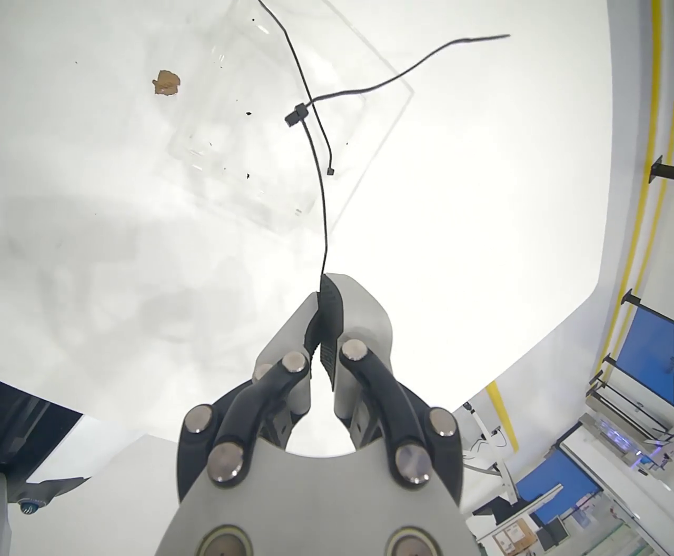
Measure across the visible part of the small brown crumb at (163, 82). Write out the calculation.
Real span: about 1.4 cm
Edge pixels: (152, 81), (179, 85)
Apparent span = sqrt((179 - 152)^2 + (85 - 81)^2) = 27 px
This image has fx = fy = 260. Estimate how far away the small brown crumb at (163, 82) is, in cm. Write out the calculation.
Distance from the camera = focal length * real span / apparent span = 260 * 1.4 / 27 = 13.5 cm
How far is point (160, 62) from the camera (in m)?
0.13
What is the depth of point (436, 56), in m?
0.18
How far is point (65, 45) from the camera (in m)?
0.11
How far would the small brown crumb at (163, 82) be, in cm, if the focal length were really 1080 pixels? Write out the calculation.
Distance from the camera = focal length * real span / apparent span = 1080 * 1.4 / 27 = 56.0 cm
